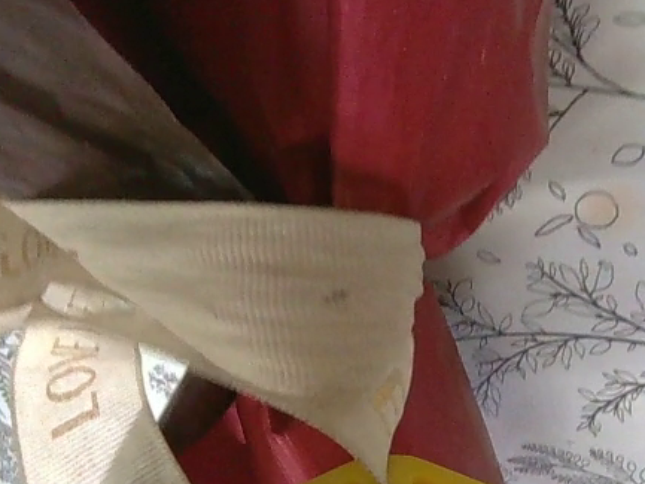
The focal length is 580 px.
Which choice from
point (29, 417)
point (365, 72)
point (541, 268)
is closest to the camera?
point (365, 72)

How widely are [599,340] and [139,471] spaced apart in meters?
0.106

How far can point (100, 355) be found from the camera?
4.40 inches

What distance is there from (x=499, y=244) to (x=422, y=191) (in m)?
0.064

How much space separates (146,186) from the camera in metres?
0.086

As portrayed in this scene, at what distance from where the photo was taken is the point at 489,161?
0.272 feet

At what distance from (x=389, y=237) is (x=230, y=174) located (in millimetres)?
25

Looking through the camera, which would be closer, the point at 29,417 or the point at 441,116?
the point at 441,116

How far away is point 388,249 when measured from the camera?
80 millimetres

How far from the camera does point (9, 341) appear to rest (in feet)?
0.856

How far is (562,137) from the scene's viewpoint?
4.72 inches

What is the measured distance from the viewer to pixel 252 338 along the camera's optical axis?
0.254 ft

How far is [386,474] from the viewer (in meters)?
0.080

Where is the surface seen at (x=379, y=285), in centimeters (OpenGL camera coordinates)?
(0.8, -0.6, -8.1)

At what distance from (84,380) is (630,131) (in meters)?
0.116

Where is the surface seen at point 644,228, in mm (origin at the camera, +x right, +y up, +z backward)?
(70, 3, -120)

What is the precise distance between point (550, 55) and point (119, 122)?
0.274ft

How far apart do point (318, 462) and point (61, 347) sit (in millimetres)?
53

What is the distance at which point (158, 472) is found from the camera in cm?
10.4

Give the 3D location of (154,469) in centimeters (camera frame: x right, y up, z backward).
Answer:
(-3.0, -4.0, -10.4)

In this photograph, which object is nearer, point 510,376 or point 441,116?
point 441,116

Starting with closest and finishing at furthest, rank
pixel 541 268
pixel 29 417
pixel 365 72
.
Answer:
pixel 365 72 → pixel 29 417 → pixel 541 268

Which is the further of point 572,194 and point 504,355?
point 504,355
